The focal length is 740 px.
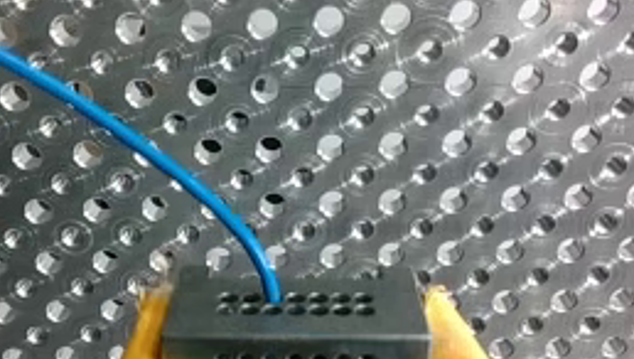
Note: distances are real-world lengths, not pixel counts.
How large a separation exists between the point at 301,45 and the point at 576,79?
8.5 centimetres

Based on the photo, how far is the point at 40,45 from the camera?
22.8 centimetres

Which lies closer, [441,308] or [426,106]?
[441,308]

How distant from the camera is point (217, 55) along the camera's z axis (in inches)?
9.06

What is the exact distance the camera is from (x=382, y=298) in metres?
0.12

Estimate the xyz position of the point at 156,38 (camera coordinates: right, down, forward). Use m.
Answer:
(-0.050, -0.043, 0.228)

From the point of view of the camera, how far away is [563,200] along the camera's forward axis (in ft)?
0.82

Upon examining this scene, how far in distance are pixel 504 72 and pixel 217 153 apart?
9.4cm

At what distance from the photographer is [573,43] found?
0.23 m

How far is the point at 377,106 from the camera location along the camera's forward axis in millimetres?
237

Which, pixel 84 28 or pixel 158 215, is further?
pixel 158 215

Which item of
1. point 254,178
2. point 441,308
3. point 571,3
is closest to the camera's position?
point 441,308

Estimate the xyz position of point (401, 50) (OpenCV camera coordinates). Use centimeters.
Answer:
(2.6, -3.9, 23.0)

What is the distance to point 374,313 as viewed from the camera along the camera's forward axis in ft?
0.39

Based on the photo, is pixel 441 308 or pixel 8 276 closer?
pixel 441 308

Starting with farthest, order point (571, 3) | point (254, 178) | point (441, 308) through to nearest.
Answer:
point (254, 178), point (571, 3), point (441, 308)

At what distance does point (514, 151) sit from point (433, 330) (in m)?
0.13

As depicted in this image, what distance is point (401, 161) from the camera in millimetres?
244

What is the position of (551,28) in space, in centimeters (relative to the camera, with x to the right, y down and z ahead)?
(7.0, -4.5, 22.8)

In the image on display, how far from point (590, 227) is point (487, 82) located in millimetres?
64

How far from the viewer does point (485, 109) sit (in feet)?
0.78

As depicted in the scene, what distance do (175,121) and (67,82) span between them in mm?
36
